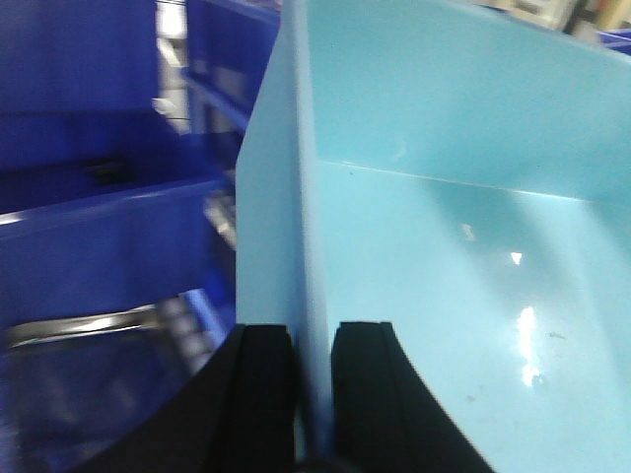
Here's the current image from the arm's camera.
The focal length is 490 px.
| distance camera to the spot at pixel (251, 196) | 22 cm |
| farther from lens, the spot at pixel (294, 66) or the spot at pixel (486, 57) | The spot at pixel (486, 57) |
| the spot at pixel (411, 196) or the spot at pixel (244, 365) farther away | The spot at pixel (411, 196) |
| nearest pick (the spot at pixel (267, 274), the spot at pixel (157, 57)) | The spot at pixel (267, 274) |
| distance from the spot at pixel (294, 66) to the spot at pixel (244, 365) | 11 cm |
